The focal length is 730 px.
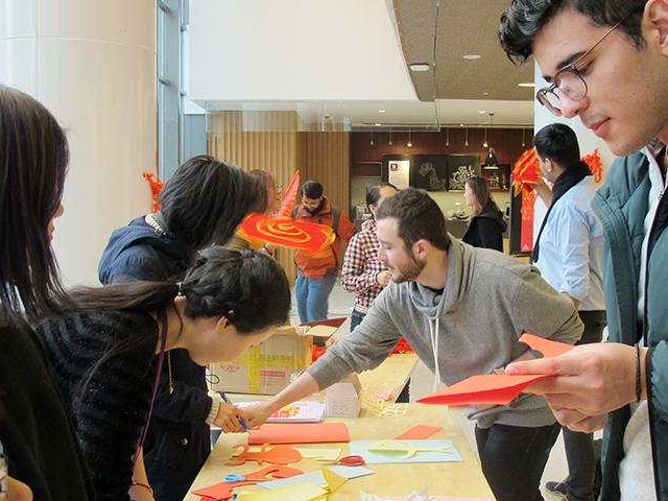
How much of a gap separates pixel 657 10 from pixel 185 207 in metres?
1.75

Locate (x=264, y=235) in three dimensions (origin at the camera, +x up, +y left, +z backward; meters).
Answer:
(0.08, 0.35, -3.68)

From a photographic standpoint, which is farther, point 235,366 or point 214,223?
point 235,366

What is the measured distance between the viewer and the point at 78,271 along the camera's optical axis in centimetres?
434

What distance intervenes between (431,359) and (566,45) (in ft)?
5.51

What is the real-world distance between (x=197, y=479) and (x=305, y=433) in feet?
1.53

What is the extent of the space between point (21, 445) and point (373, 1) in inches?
359

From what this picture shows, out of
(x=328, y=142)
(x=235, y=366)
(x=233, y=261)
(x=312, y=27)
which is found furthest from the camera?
(x=328, y=142)

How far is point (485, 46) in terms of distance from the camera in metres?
6.48

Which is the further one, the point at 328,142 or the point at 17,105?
the point at 328,142

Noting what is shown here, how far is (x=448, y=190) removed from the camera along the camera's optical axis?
54.7 ft

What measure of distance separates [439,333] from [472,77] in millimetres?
6650

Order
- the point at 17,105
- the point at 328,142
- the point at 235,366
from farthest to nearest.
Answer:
1. the point at 328,142
2. the point at 235,366
3. the point at 17,105

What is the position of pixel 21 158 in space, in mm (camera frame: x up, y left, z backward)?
(134, 453, -1077)

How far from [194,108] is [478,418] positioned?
335 inches

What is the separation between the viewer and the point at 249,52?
382 inches

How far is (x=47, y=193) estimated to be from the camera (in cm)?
113

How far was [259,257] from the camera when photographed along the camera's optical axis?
2084 millimetres

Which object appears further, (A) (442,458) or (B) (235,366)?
(B) (235,366)

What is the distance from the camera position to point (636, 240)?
1.17m

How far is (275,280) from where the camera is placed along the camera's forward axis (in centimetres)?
206

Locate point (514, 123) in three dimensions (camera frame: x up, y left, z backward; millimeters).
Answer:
(2791, -3964, -15834)

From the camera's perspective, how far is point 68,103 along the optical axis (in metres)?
4.16
